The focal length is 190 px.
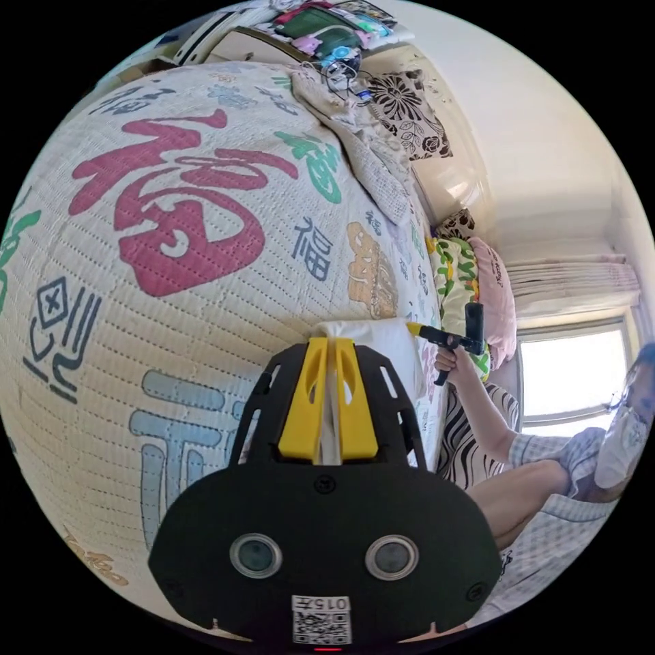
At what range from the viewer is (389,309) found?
327mm

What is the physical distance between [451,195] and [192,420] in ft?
5.693

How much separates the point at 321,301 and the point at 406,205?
0.409m

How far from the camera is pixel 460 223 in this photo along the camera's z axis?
1070mm

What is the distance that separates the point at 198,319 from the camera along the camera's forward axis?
10.2 centimetres

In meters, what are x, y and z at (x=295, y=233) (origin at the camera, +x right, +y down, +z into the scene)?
(-0.035, -0.099, 0.171)

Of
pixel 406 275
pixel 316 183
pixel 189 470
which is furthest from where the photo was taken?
pixel 406 275

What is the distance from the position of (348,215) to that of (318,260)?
13.3 centimetres

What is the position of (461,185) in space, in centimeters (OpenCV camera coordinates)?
(95.6, -107.8, 93.4)

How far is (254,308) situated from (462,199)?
5.606 ft

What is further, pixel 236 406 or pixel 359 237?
pixel 359 237

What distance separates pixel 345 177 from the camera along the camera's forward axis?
0.284m

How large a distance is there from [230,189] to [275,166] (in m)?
0.072

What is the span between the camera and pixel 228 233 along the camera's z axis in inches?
4.67

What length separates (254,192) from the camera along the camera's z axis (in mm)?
135

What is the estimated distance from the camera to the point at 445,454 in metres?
0.803

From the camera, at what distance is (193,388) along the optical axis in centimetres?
9.5

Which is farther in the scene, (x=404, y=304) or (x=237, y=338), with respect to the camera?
(x=404, y=304)

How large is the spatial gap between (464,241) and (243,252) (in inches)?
58.02

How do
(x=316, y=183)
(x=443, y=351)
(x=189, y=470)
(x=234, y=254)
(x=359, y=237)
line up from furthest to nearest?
(x=443, y=351) → (x=359, y=237) → (x=316, y=183) → (x=234, y=254) → (x=189, y=470)

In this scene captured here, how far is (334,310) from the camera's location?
8.16 inches

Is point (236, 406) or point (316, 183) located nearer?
point (236, 406)

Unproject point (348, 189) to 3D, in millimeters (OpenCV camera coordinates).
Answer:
(32, -258, 284)
